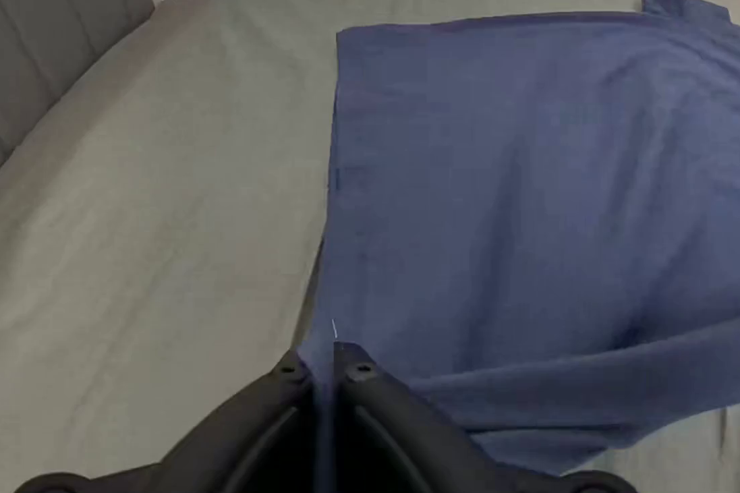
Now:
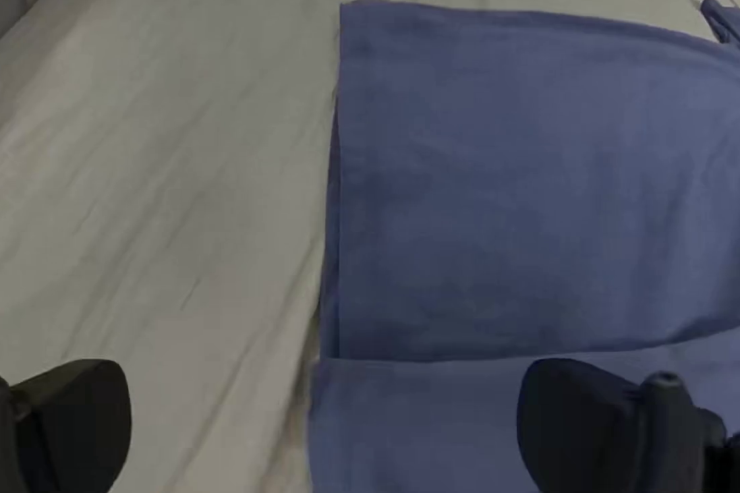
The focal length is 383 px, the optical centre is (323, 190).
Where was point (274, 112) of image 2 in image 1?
[268, 181]
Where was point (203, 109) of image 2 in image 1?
[210, 183]
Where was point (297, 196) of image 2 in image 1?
[287, 247]
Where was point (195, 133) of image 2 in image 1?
[204, 203]
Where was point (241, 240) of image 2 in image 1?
[242, 285]
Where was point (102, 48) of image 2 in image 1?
[124, 136]
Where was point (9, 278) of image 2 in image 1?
[44, 327]
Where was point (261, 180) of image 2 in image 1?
[258, 236]
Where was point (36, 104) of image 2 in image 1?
[67, 185]
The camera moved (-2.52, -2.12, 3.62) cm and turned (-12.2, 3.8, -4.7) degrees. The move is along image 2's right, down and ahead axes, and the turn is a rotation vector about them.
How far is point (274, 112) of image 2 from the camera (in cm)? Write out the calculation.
Match in image 1: (268, 181)
Lens distortion: small
Corrected for the turn = (268, 181) rotated by (12.2, -3.8, 4.7) degrees = (244, 91)
Parallax in x = 244 - 274 = -30 px
Pixels from centre = 244 - 323 = -79 px
Depth = (focal length · move right - pixels from centre · move ahead) / parallax = (383 · (-2.52) - (-79) · 3.62) / (-30) = (-965.16 - (-285.98)) / (-30) = -679.18 / (-30) = 22.6 cm
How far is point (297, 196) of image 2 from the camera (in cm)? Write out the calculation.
Match in image 1: (287, 247)
Lens distortion: small
Corrected for the turn = (287, 247) rotated by (12.2, -3.8, 4.7) degrees = (260, 161)
Parallax in x = 260 - 297 = -37 px
Pixels from centre = 260 - 323 = -63 px
Depth = (focal length · move right - pixels from centre · move ahead) / parallax = (383 · (-2.52) - (-63) · 3.62) / (-37) = (-965.16 - (-228.06)) / (-37) = -737.1 / (-37) = 19.9 cm
